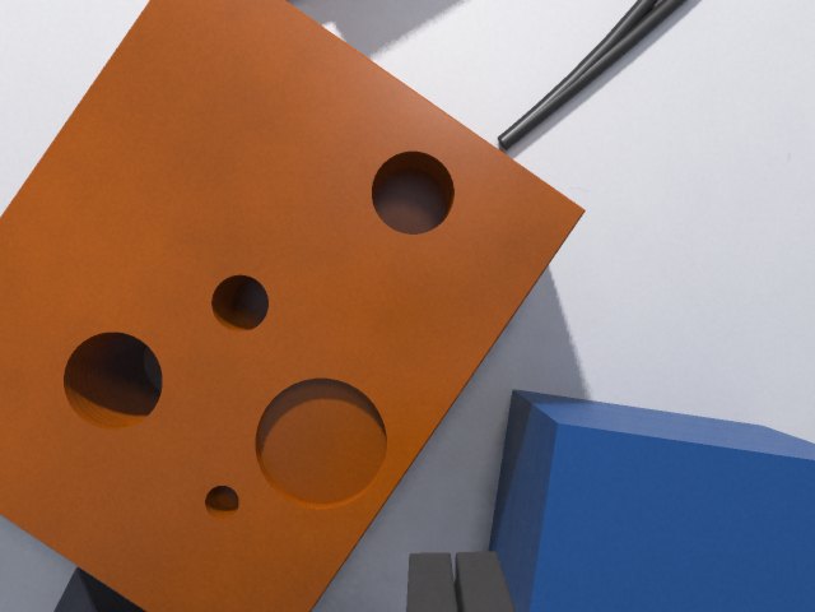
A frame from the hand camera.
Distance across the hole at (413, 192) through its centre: 21 mm
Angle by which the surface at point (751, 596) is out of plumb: 90°
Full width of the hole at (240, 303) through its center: 14 mm
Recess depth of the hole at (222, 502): 10 mm
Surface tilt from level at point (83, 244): 0°
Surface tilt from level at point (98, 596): 90°
